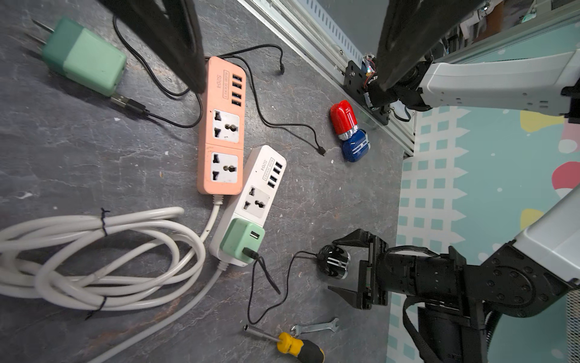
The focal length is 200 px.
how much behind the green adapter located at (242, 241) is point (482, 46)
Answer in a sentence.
Seen from the camera, point (482, 46) lies further off than the green adapter located at (242, 241) by about 38.8 cm.

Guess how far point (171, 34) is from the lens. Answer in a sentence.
From where the picture was taken, point (171, 34) is about 6.5 cm away.

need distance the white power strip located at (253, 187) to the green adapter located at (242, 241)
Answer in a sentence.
A straight line from the white power strip located at (253, 187) to the green adapter located at (242, 241) would be 8.1 cm long.

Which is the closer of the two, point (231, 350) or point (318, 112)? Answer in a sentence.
Measured from the camera, the closer of point (231, 350) and point (318, 112) is point (231, 350).

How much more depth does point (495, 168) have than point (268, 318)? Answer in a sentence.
The extra depth of point (495, 168) over point (268, 318) is 22.1 cm.

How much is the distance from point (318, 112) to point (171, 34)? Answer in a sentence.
The vector from point (318, 112) to point (171, 34) has a length of 36.8 cm.

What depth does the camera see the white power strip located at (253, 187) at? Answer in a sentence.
From the look of it, the white power strip located at (253, 187) is 28.1 cm from the camera.

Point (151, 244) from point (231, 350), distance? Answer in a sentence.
The direct distance between point (151, 244) and point (231, 350) works out to 18.7 cm.

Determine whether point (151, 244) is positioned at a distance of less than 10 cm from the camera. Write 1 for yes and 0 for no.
0

